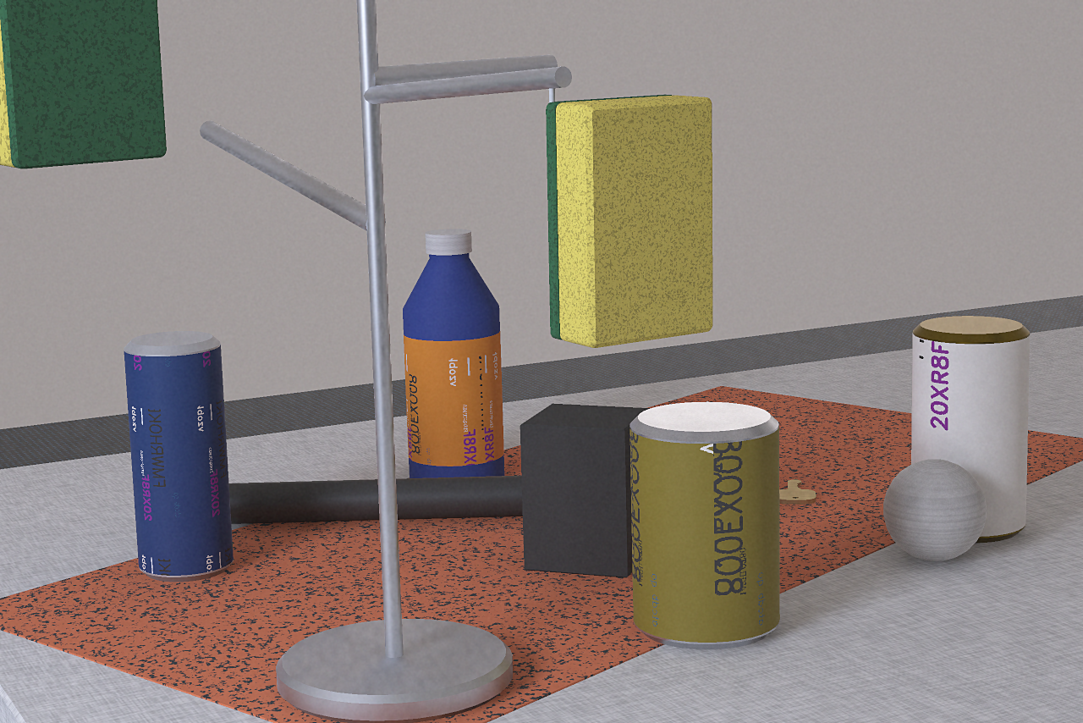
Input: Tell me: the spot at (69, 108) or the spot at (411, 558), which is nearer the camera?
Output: the spot at (69, 108)
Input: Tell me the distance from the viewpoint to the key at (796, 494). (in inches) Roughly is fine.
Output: 49 in
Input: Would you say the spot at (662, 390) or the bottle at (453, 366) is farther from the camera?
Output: the spot at (662, 390)
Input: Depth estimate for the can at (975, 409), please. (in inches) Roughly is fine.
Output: 44 in
